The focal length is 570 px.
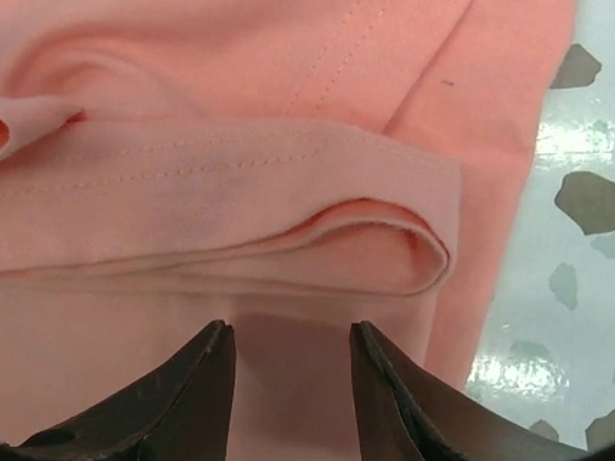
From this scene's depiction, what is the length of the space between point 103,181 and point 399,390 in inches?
3.38

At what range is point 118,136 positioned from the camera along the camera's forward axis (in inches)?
5.39

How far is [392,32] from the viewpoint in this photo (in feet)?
0.49

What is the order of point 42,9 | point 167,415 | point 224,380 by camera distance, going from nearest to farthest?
point 167,415 < point 224,380 < point 42,9

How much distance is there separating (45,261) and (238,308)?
5.1 centimetres

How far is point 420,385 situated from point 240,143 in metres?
0.07

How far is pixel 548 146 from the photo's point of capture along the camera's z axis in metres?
0.16

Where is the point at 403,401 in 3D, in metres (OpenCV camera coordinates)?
(0.015, 0.027, 0.089)

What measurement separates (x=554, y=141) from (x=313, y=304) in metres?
0.08

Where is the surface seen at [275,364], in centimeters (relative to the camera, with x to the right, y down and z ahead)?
(-0.9, 3.8, 15.8)

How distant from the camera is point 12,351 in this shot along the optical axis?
16.0 cm

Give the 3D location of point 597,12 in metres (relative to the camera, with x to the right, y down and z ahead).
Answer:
(0.078, -0.059, 0.156)

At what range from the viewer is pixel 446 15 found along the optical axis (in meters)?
0.15

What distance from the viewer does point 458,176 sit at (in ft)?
0.47

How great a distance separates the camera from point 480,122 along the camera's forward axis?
15.3 centimetres

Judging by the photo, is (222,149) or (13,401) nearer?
(222,149)

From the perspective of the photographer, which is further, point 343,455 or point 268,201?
point 343,455

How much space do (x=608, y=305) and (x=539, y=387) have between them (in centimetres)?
3.1

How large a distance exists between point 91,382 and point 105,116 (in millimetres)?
77

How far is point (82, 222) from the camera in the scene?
0.441 ft

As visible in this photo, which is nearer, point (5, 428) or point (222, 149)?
point (222, 149)

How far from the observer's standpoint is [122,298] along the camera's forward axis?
0.507 feet

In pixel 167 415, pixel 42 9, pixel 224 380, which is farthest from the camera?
pixel 42 9
